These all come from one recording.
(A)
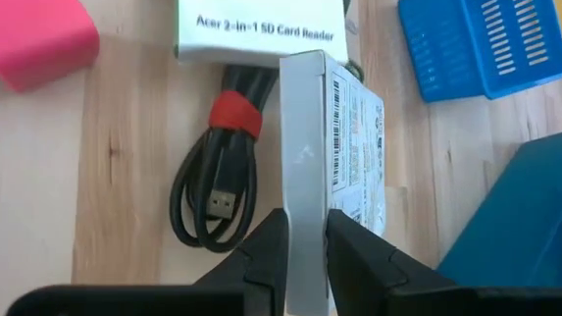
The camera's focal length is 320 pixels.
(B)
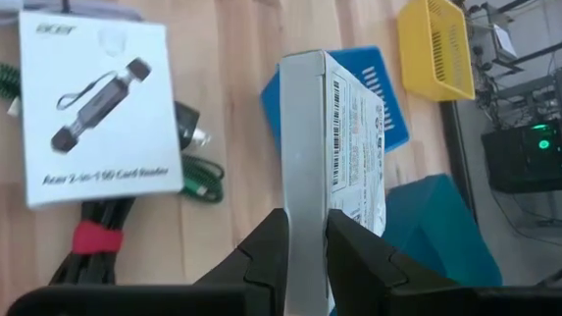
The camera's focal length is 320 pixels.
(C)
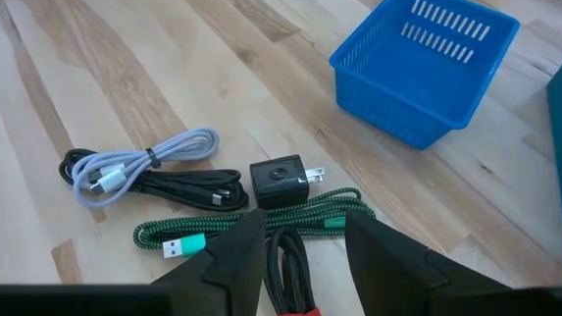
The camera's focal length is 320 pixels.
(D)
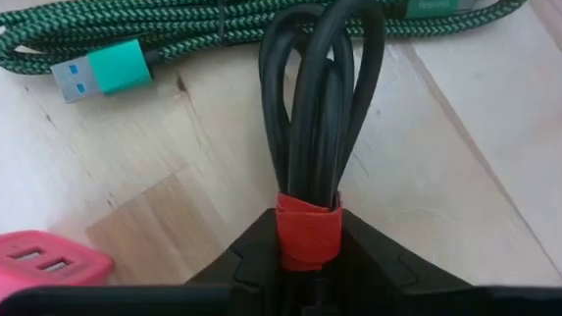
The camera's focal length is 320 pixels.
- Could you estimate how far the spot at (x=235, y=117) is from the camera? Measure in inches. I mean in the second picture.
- 11.9 inches
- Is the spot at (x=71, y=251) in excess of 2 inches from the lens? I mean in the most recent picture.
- yes
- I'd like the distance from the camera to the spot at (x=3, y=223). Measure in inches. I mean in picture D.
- 4.0 inches
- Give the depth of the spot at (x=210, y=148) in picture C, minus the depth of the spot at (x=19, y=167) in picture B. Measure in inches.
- 2.7 inches
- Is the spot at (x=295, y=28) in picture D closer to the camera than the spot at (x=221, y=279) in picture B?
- no
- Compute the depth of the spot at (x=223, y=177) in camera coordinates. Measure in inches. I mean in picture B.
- 10.7 inches
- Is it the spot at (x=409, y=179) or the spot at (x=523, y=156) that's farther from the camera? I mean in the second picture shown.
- the spot at (x=523, y=156)
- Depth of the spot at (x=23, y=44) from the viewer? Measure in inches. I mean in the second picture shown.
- 7.2 inches
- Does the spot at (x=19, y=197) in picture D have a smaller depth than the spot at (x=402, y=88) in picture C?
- yes
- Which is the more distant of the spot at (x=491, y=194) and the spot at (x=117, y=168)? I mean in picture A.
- the spot at (x=491, y=194)
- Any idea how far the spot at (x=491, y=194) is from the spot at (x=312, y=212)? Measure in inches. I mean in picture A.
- 11.1 inches
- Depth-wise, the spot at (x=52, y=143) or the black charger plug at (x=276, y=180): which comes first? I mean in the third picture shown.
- the black charger plug at (x=276, y=180)
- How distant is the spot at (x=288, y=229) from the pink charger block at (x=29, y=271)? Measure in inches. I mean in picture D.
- 2.6 inches
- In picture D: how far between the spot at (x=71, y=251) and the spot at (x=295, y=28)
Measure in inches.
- 3.7 inches
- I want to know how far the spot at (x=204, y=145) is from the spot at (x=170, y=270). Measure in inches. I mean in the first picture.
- 2.6 inches
